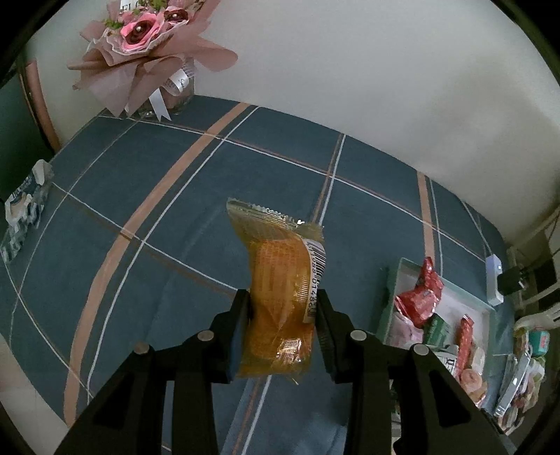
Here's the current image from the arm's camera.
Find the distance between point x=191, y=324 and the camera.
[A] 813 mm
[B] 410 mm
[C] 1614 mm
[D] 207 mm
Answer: D
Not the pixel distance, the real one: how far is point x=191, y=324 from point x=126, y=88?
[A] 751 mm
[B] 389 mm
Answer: B
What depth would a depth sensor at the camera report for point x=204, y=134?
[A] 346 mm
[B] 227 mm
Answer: A
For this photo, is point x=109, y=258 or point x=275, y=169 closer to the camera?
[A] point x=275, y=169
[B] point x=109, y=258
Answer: B
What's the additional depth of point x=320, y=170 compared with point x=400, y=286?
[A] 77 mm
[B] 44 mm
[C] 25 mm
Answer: A
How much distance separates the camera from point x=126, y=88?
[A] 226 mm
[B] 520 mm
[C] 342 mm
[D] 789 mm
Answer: A
